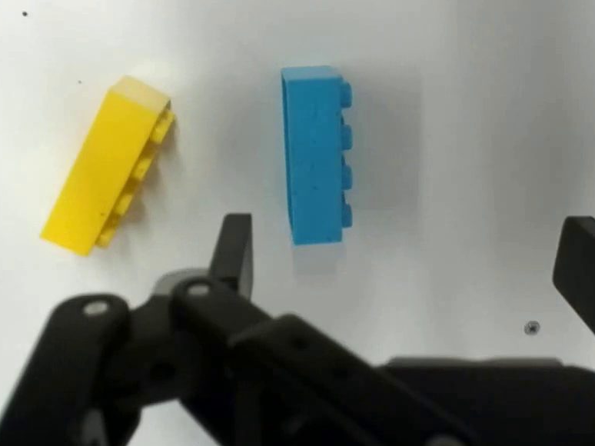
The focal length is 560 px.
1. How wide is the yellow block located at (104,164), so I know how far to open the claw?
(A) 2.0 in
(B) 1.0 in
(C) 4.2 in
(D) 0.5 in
B
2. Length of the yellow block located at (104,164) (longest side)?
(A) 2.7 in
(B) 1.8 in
A
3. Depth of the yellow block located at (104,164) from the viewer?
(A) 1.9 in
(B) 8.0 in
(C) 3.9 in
B
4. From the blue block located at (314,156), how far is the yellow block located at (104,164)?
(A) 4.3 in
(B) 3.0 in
B
